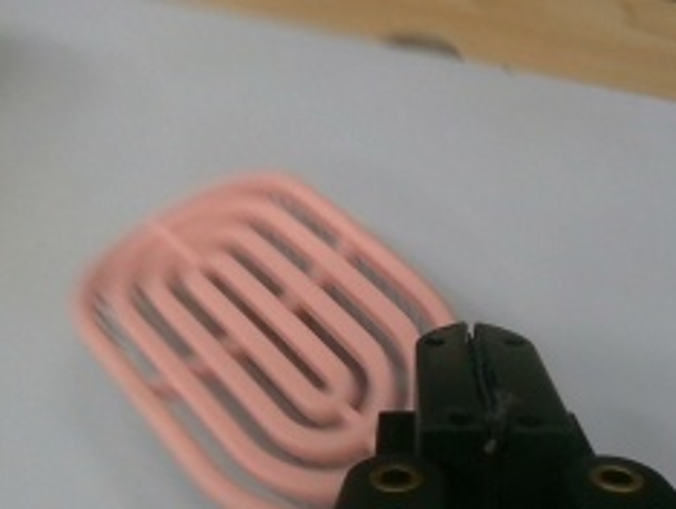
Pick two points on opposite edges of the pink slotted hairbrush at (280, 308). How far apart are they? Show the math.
Real size ≈ 7.7 cm
Opposite edges: (168, 448), (352, 221)
Apparent size = √((352 - 168)² + (448 - 221)²) = 292 px
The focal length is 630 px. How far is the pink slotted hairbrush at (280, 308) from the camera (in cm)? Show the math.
Distance = focal length · real size / apparent size = 630 · 7.7 / 292 = 16.6 cm
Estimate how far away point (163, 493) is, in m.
0.171
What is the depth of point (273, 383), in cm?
15.2
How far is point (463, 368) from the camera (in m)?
0.094
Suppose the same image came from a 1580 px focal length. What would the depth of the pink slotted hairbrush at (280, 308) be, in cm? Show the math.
Distance = focal length · real size / apparent size = 1580 · 7.7 / 292 = 41.7 cm
